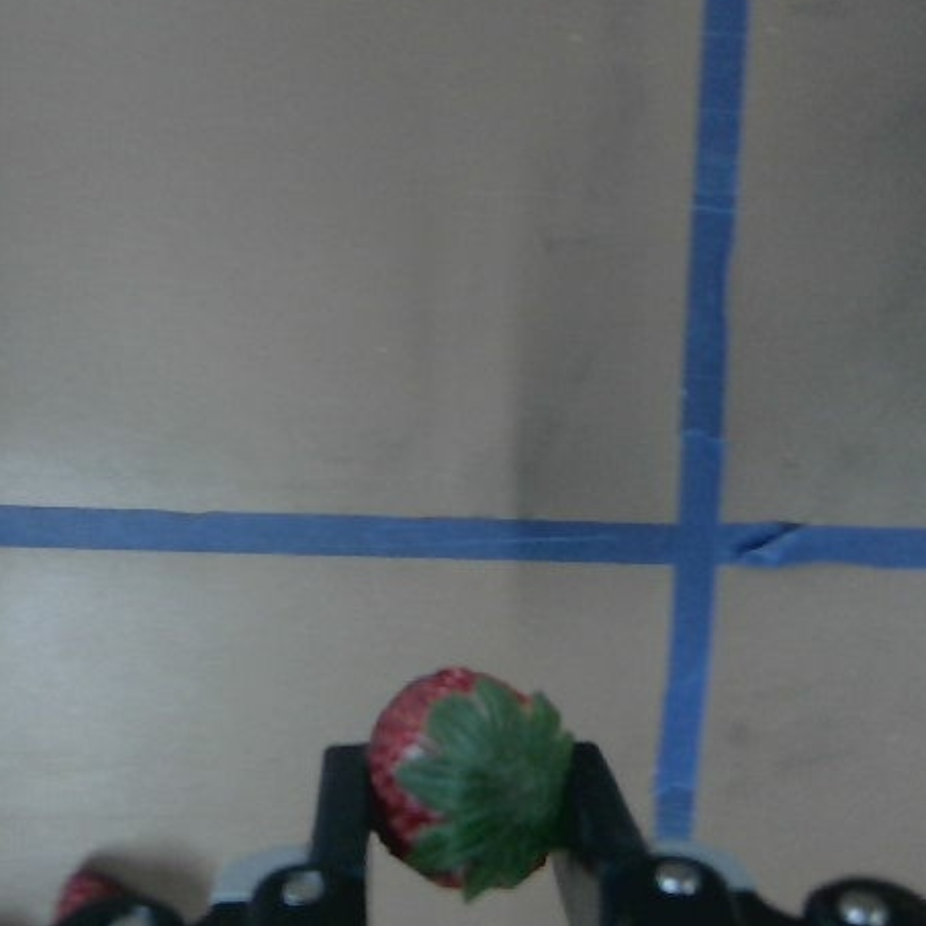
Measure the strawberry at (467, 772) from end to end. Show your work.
Real size ≈ 3.1 cm
Endpoints: (455, 886), (478, 673)
Size in the image = √((478 - 455)² + (886 - 673)²) = 214 px
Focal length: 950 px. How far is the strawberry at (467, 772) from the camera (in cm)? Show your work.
Depth = focal length · real size / size in the image = 950 · 3.1 / 214 = 13.8 cm
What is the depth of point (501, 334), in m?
0.216
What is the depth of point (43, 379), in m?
0.217
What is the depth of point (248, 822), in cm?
23.5
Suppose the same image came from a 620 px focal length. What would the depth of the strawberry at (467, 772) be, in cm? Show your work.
Depth = focal length · real size / size in the image = 620 · 3.1 / 214 = 9.0 cm
